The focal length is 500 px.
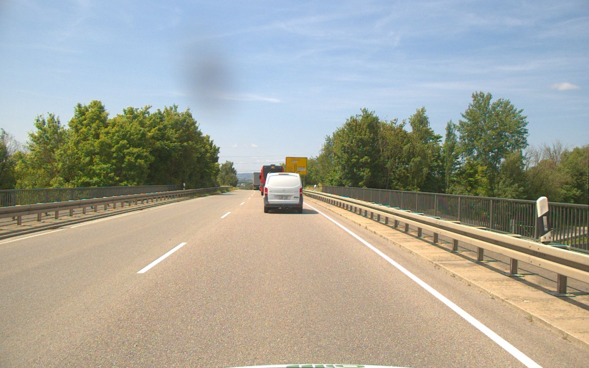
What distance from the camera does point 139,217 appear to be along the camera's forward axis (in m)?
21.1

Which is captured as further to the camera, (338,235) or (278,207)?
(278,207)

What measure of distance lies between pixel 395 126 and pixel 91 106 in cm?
3224

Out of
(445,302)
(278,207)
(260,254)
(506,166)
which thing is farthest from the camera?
(506,166)

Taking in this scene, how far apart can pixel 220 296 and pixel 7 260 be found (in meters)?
5.68

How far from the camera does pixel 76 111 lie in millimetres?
44359

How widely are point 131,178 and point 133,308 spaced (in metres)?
36.5

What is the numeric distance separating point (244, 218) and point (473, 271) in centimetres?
1271

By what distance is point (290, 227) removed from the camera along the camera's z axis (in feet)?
53.8

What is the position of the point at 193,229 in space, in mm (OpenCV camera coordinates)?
(-3319, 1454, 15533)

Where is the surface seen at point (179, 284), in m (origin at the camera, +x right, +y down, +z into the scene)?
(-1.76, 1.44, 7.24)

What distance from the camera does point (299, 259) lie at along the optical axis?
9.54 m

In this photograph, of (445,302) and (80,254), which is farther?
(80,254)

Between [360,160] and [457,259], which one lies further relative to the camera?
[360,160]

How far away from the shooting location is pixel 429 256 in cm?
962

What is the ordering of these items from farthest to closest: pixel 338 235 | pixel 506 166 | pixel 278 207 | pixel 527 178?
pixel 527 178
pixel 506 166
pixel 278 207
pixel 338 235

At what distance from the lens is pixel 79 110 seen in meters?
43.7

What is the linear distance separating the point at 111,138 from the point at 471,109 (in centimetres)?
4690

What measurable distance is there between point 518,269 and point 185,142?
173 ft

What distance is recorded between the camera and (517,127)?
221ft

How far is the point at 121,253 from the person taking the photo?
1048 cm

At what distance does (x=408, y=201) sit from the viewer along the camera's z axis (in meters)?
22.6

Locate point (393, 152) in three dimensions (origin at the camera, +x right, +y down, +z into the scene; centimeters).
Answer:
(1024, -294, 5402)
